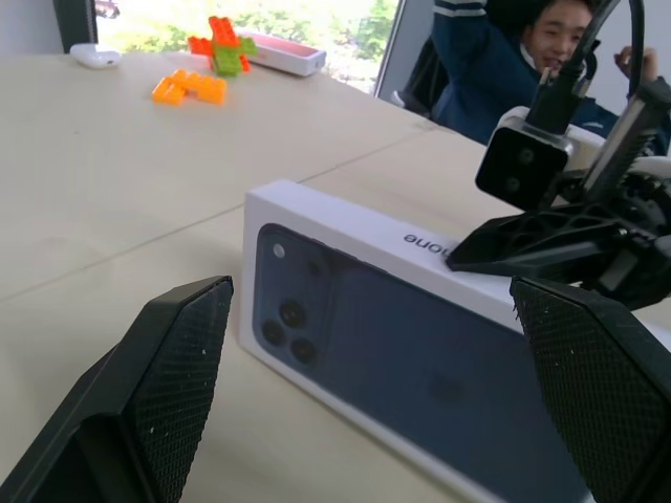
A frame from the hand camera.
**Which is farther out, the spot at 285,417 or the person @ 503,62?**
the person @ 503,62

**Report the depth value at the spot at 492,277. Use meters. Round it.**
0.15 m

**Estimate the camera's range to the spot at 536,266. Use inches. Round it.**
6 in

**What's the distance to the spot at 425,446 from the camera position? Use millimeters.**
185 mm

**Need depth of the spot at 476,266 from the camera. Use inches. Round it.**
6 in

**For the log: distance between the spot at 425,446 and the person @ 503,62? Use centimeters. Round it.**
95 cm

